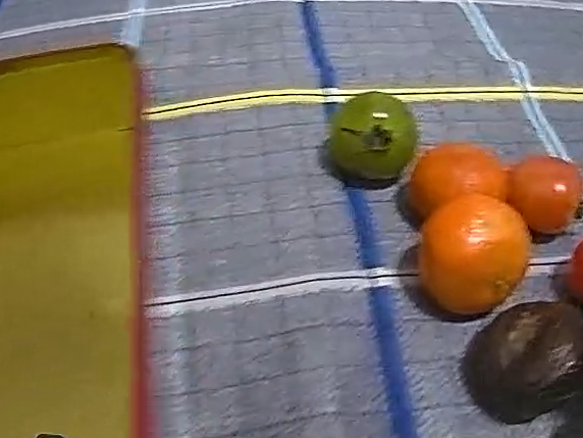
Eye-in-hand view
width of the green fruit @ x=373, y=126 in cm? 3.5 cm
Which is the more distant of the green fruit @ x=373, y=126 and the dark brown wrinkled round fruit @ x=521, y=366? The green fruit
